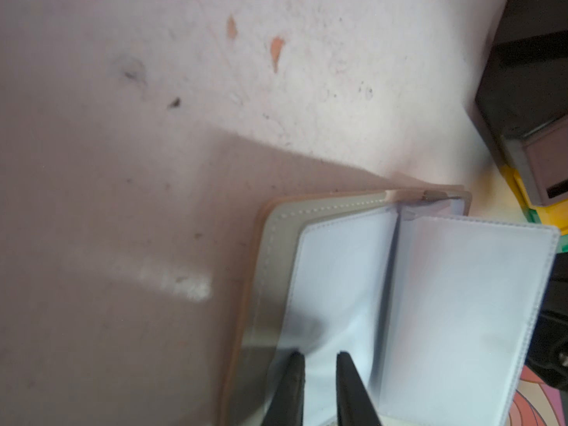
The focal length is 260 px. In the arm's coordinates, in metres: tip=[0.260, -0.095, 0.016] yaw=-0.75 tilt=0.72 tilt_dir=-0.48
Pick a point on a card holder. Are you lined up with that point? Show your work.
Card holder: pixel (279, 221)
Where the gripper would land if lowered straight down: (306, 361)
Offset right in the image ≈ -0.010 m
Offset up in the image ≈ 0.053 m
Image right, in the arm's axes = (cos(yaw), sin(yaw)) = (cos(-0.75), sin(-0.75)) = (0.732, -0.682)
Image up, in the arm's axes = (-sin(yaw), cos(yaw)) = (0.682, 0.732)
Move = offset right · image right + offset up · image up = -0.010 · (0.732, -0.682) + 0.053 · (0.682, 0.732) = (0.029, 0.046) m
New position = tip + move = (0.260, -0.095) + (0.029, 0.046) = (0.289, -0.049) m
Distance to move = √(0.029² + 0.046²) = 0.054 m
Lined up (within 0.02 m)? 0.054 ≥ 0.02, so no
